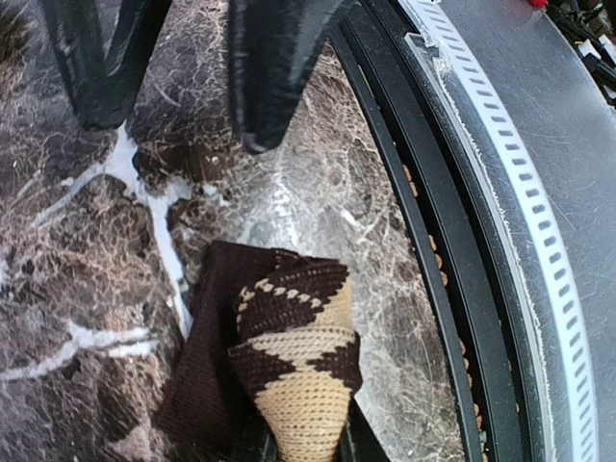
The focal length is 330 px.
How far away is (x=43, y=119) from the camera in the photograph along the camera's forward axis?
0.354ft

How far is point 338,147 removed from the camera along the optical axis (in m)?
0.143

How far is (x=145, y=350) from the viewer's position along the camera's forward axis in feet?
0.316

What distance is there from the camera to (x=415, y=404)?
0.115 meters

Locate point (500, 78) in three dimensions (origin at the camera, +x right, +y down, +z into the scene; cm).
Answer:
(15.9, -12.2, 20.9)

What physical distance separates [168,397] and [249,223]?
68 millimetres

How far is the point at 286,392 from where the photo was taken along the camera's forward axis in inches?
2.75

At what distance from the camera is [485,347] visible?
5.25 inches

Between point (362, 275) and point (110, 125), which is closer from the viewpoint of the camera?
point (110, 125)

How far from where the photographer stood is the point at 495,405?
4.93 inches

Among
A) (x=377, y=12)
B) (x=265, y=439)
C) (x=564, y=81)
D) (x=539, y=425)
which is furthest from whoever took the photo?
(x=564, y=81)

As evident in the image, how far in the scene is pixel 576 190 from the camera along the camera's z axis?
0.196 m

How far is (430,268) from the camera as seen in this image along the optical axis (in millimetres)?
137

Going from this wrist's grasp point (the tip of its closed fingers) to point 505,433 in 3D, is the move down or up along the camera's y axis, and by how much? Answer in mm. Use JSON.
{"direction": "down", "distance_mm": 49}

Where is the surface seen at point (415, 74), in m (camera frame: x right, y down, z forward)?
(0.070, -0.096, 0.178)

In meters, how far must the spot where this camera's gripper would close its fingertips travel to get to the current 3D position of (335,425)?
0.026

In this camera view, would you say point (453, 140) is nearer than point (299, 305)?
No

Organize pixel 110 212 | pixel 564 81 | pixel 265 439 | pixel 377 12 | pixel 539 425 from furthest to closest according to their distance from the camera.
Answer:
pixel 564 81 > pixel 377 12 > pixel 539 425 > pixel 110 212 > pixel 265 439

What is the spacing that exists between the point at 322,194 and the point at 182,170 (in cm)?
5.6

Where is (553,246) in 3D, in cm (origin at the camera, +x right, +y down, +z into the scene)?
(15.9, 0.9, 16.5)

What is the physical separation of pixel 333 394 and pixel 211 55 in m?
0.151

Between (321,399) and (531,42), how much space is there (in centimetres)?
42.5

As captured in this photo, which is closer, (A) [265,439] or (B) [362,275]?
(A) [265,439]

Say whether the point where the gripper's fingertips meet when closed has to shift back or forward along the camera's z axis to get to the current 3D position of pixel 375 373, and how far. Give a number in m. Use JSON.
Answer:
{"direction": "forward", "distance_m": 0.025}

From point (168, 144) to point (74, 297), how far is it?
0.224 ft

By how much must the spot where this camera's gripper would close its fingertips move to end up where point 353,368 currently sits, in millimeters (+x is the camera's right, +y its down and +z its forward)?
(11, -17, -12)

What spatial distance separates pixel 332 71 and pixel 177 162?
0.307 ft
